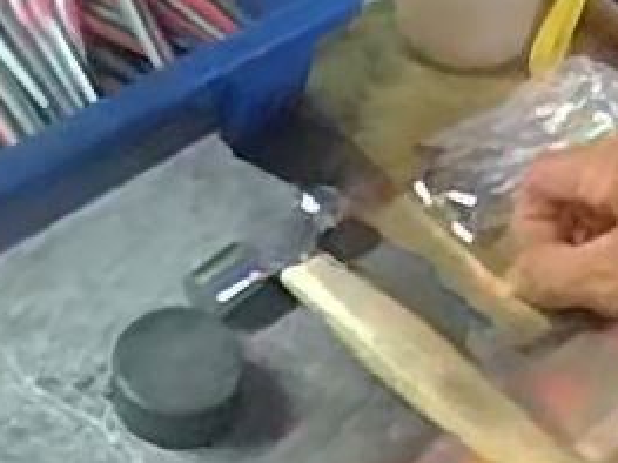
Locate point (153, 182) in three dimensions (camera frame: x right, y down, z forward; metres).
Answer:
(-0.053, -0.017, 0.450)

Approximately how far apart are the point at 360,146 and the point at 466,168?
0.044m

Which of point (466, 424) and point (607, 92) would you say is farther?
point (607, 92)

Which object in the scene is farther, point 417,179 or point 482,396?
point 417,179

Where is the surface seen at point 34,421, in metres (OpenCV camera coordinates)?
(-0.082, 0.057, 0.385)

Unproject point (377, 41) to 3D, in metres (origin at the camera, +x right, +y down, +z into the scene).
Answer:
(0.030, -0.085, 0.597)

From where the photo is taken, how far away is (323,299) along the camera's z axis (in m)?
0.412

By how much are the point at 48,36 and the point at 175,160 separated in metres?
0.076

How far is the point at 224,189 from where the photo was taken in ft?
1.483

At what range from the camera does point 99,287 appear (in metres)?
0.418

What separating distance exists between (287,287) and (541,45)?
203mm

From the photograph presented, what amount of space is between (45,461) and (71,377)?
30 millimetres

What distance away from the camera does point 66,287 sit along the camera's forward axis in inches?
16.38

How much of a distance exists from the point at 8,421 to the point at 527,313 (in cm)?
21.0

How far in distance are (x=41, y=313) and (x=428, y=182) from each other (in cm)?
19.7

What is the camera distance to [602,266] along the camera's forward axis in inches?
17.90

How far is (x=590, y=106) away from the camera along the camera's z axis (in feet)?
1.818

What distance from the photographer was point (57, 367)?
1.305 ft

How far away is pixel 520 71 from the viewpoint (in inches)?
22.76

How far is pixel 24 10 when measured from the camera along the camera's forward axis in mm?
492
